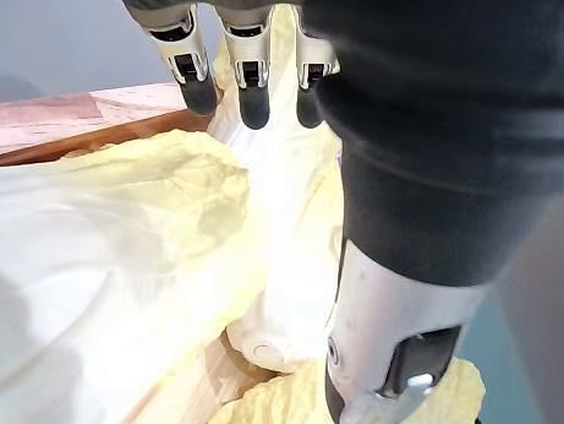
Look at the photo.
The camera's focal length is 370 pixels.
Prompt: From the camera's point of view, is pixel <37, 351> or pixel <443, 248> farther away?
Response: Pixel <37, 351>

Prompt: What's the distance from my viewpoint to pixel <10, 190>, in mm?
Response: Around 107 millimetres

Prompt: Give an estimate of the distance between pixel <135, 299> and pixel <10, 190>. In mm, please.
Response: Around 47 millimetres

